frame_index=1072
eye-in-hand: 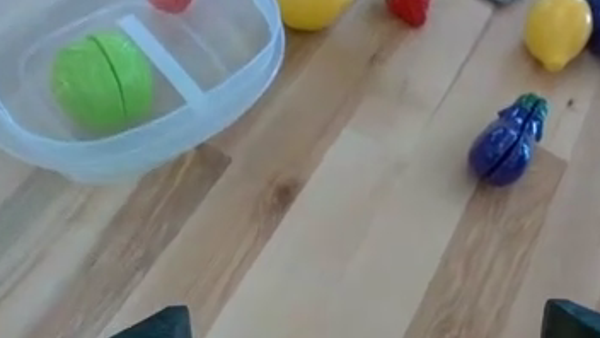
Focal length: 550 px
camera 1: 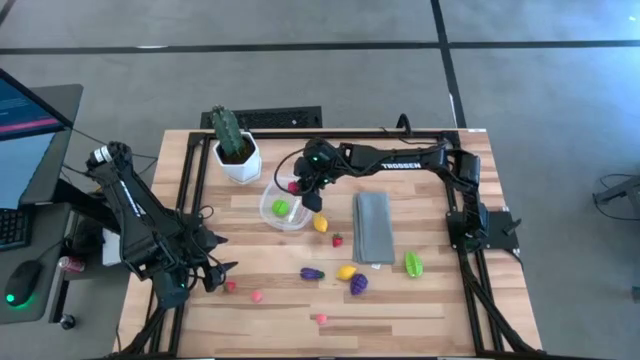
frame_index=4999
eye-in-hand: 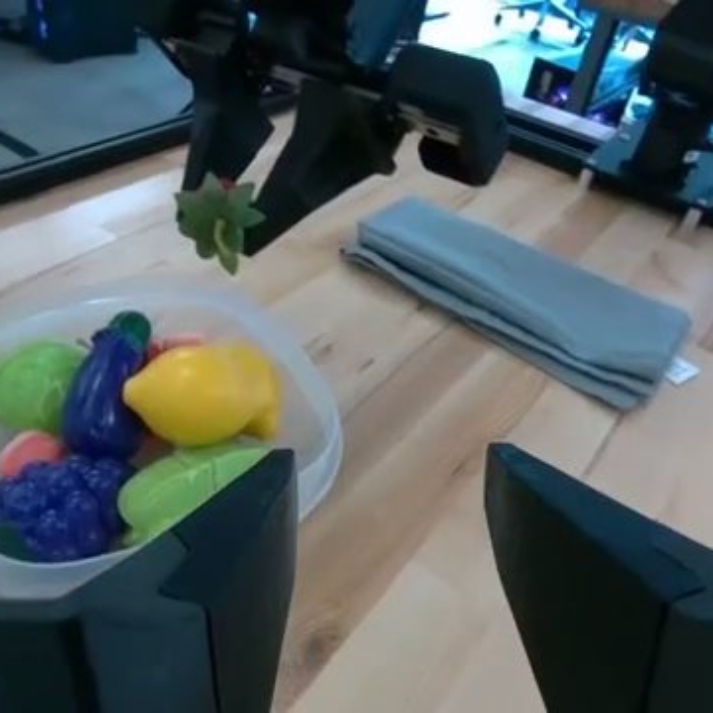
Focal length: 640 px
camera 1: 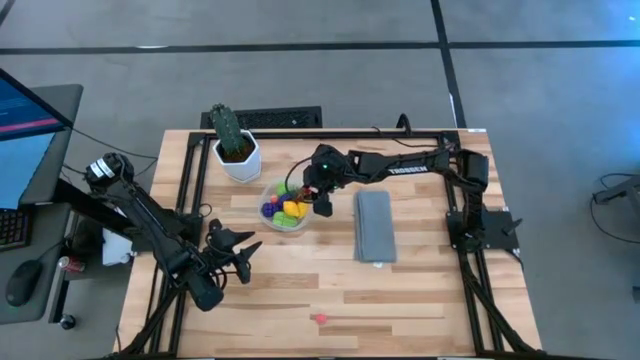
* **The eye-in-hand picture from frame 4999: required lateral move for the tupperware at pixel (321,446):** Left
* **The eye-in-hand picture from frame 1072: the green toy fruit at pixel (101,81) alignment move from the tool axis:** Left: 4.7 in, up: 1.2 in
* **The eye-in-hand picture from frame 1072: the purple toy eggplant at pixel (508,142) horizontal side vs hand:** Right
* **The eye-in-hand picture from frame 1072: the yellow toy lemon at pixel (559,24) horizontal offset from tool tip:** Right: 6.0 in
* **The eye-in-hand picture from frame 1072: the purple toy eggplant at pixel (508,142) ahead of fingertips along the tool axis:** 8.6 in
